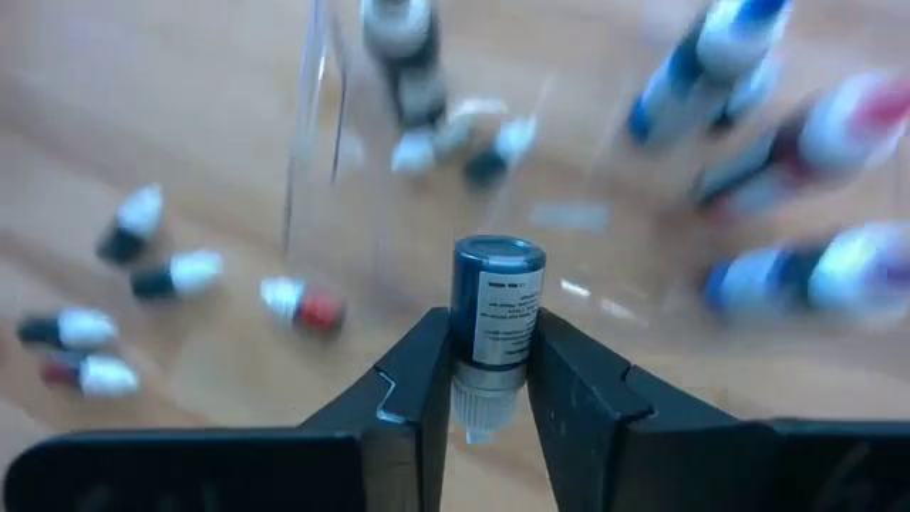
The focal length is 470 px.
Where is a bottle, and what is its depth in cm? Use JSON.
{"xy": [835, 137], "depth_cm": 17.6}
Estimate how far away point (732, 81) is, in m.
0.200
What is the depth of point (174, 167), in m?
0.285
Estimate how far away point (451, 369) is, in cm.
9.3
